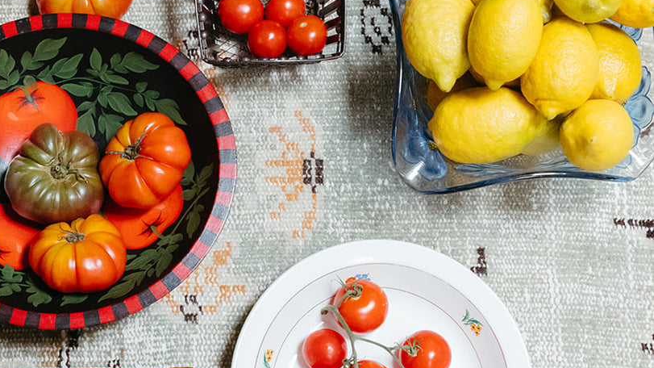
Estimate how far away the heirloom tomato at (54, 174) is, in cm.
96.0
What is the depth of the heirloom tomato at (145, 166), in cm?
94.3
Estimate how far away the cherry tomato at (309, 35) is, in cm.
102.8
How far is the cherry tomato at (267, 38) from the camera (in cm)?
103.1
